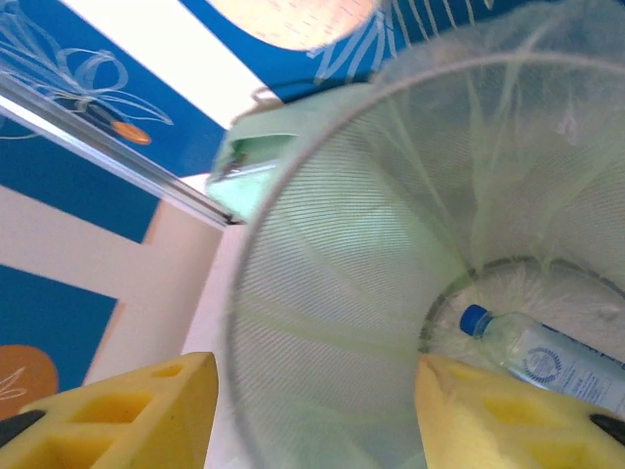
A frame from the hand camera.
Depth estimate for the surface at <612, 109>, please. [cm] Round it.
approximately 17 centimetres
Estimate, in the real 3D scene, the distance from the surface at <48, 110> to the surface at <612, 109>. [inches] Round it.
approximately 27 inches
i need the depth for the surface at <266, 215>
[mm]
approximately 280 millimetres
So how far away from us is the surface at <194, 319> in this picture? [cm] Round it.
approximately 75 centimetres
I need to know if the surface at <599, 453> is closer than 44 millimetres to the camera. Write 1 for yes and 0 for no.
0
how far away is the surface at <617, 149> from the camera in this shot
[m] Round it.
approximately 0.19 metres
